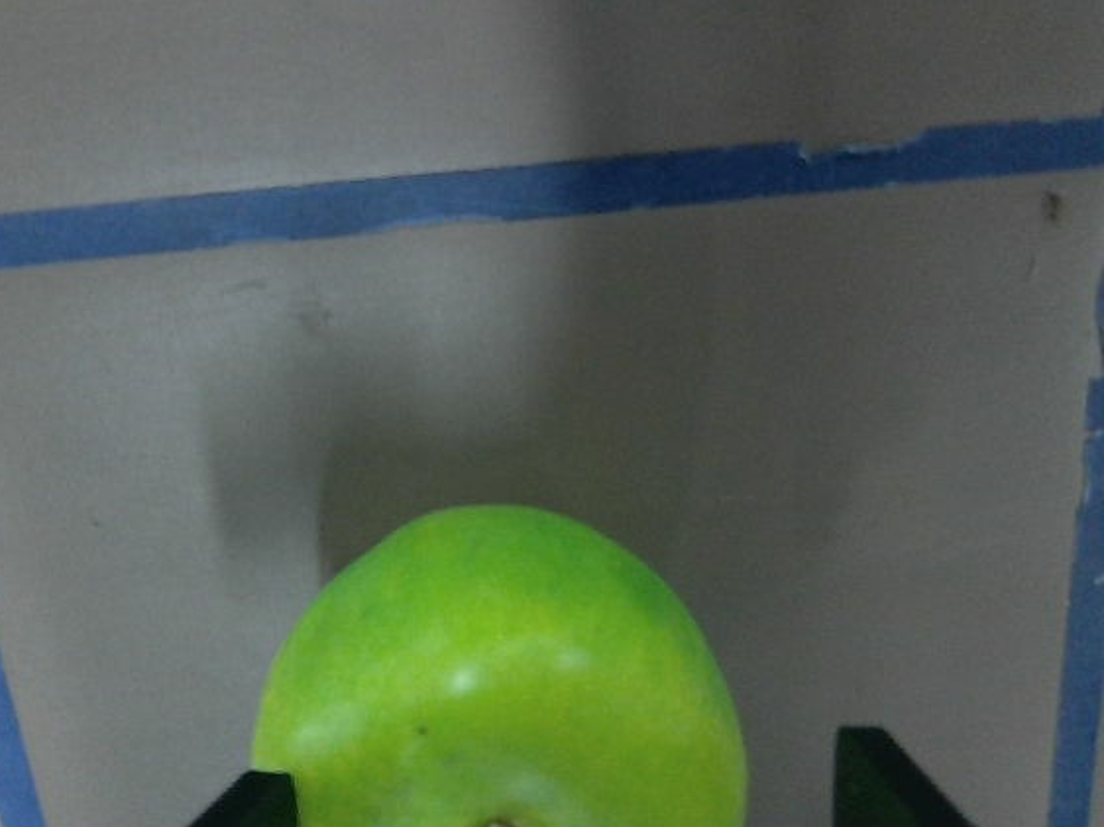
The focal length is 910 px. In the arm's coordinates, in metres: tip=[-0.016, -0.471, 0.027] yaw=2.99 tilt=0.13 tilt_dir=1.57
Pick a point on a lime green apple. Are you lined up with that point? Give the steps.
Lime green apple: pixel (505, 704)
Going straight down, the gripper lands at: (551, 750)
Error right in the picture ≈ -0.009 m
Error up in the picture ≈ 0.024 m
Picture right, in the arm's axes = (cos(yaw), sin(yaw)) = (cos(2.99), sin(2.99)) = (-0.989, 0.151)
Picture up, in the arm's axes = (-sin(yaw), cos(yaw)) = (-0.151, -0.989)
Move = error right × picture right + error up × picture up = -0.009 × (-0.989, 0.151) + 0.024 × (-0.151, -0.989) = (0.005, -0.025) m
New position = tip + move = (-0.016, -0.471) + (0.005, -0.025) = (-0.011, -0.496) m
Length of the move = √(0.005² + (-0.025)²) = 0.025 m
Lined up (within 0.02 m)? 0.025 ≥ 0.02, so no
